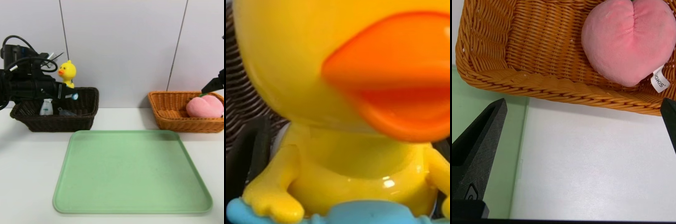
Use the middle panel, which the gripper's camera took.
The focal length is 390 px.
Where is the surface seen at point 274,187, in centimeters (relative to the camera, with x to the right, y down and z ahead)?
(-1.5, 1.8, 9.3)

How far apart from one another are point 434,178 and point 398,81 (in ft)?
0.159

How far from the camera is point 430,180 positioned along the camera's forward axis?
0.349ft

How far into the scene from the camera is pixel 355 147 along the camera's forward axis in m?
0.096

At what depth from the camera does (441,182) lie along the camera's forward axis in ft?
0.339

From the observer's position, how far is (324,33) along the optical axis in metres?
0.068

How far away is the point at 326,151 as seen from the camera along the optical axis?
0.099 metres

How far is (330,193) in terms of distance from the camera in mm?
101

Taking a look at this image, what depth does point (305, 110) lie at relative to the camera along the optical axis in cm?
7.6

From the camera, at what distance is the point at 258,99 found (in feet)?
0.865

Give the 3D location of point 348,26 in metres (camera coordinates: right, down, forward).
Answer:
(0.002, -0.014, 0.067)

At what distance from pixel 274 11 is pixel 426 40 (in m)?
0.027

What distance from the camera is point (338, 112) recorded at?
75 millimetres

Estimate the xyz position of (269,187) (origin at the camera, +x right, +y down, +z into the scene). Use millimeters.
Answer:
(-16, 18, 93)

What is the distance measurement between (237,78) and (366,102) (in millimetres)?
182
